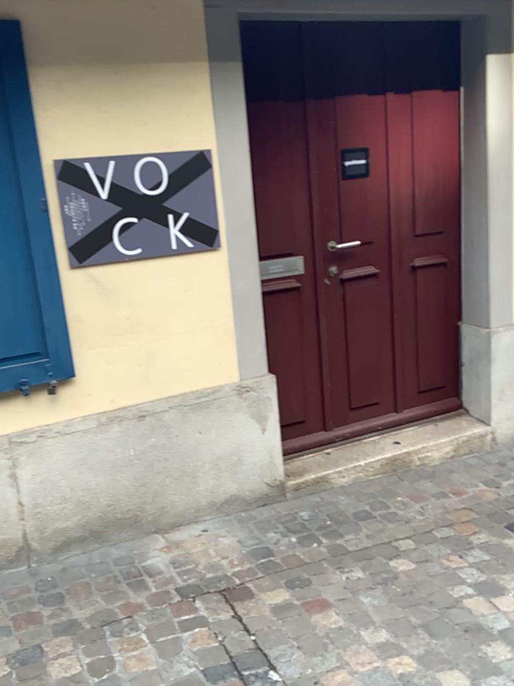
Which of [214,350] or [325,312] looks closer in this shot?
[214,350]

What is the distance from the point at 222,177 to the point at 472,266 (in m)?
1.40

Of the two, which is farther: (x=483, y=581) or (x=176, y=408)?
(x=176, y=408)

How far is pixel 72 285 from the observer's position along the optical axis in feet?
10.00

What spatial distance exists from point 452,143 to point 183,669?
8.86ft

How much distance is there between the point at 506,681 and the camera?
2.31 metres

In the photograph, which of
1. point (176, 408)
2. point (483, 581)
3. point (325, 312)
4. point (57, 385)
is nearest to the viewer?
point (483, 581)

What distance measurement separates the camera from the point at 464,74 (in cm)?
377

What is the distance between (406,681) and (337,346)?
1852 mm

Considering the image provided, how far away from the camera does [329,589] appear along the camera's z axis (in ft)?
9.40

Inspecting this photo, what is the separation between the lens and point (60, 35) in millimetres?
2884

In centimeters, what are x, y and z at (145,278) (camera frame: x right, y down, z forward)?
(-43, -25, 317)

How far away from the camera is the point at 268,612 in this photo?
273 centimetres

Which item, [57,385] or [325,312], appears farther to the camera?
[325,312]

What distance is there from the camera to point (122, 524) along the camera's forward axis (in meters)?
3.30

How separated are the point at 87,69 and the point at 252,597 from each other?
1.95 meters

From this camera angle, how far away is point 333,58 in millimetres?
3607

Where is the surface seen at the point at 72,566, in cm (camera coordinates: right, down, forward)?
(-69, 84, 309)

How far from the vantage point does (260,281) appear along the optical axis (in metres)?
3.63

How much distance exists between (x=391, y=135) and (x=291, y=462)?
5.27 ft

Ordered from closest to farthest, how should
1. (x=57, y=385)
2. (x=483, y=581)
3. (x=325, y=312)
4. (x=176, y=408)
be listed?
(x=483, y=581) < (x=57, y=385) < (x=176, y=408) < (x=325, y=312)

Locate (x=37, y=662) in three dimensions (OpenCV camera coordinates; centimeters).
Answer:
(-68, 99, 253)

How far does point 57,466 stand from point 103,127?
127 centimetres
